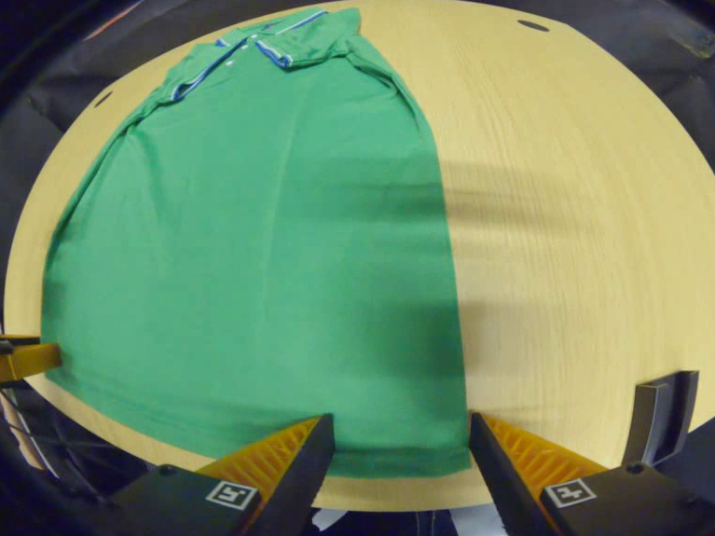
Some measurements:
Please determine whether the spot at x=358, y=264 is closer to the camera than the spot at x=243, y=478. no
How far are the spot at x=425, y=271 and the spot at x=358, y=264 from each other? Close to 33 mm.
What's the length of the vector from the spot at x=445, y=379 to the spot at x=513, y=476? The distance is about 65 mm.
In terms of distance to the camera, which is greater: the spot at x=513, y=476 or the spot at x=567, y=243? My answer is the spot at x=567, y=243.
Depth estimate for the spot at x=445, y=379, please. Maybe 130 mm.
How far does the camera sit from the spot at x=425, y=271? That's 145 mm.
